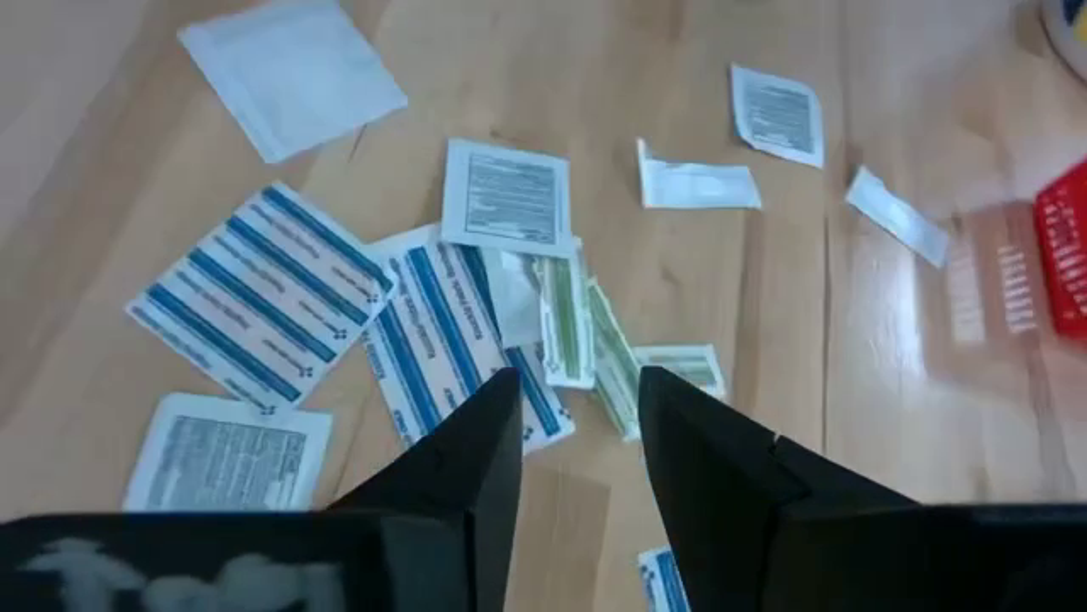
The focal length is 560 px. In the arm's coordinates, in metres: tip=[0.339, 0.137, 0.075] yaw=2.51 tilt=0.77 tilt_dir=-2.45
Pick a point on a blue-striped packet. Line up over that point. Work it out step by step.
Blue-striped packet: at (265, 303)
Going straight down, the gripper lands at: (514, 451)
Error right in the image ≈ -0.084 m
Error up in the image ≈ 0.044 m
Image right, in the arm's axes = (cos(yaw), sin(yaw)) = (cos(2.51), sin(2.51)) = (-0.807, 0.590)
Image up, in the arm's axes = (-sin(yaw), cos(yaw)) = (-0.590, -0.807)
Move = error right × image right + error up × image up = -0.084 × (-0.807, 0.590) + 0.044 × (-0.590, -0.807) = (0.042, -0.085) m
Target = tip + move = (0.339, 0.137) + (0.042, -0.085) = (0.381, 0.052) m
Length of the move = √(0.042² + (-0.085)²) = 0.095 m
Lined up already (within 0.02 m)? 0.095 ≥ 0.02, so no
